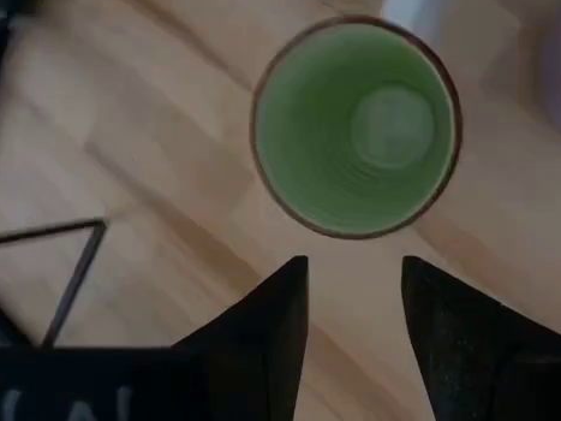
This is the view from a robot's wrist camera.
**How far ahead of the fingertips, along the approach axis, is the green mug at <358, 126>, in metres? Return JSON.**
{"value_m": 0.161}

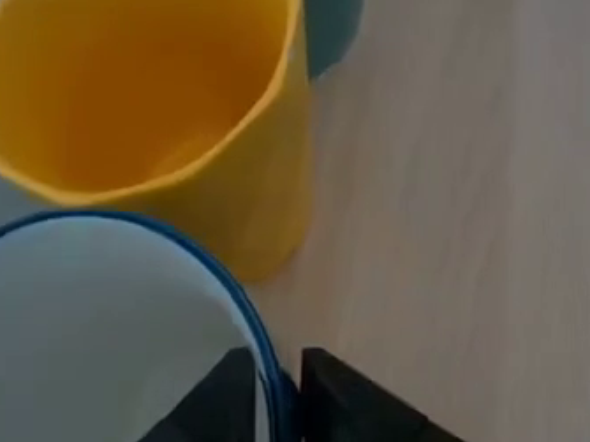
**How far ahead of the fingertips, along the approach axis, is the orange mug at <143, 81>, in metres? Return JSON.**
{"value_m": 0.105}

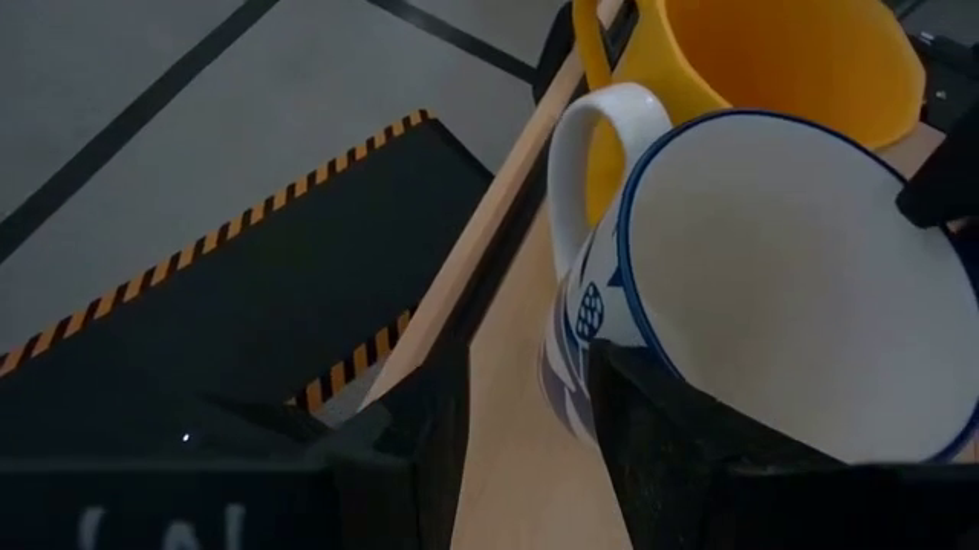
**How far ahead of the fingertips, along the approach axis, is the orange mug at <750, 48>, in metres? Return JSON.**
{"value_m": 0.108}

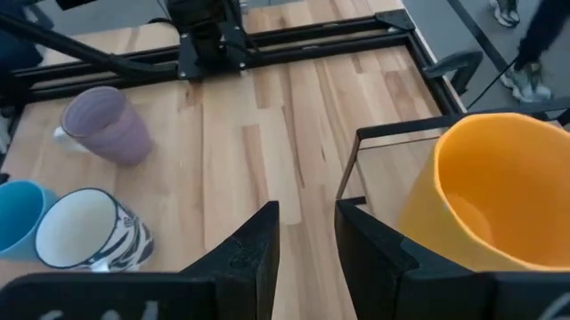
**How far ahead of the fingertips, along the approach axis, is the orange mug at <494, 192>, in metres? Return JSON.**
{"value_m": 0.083}

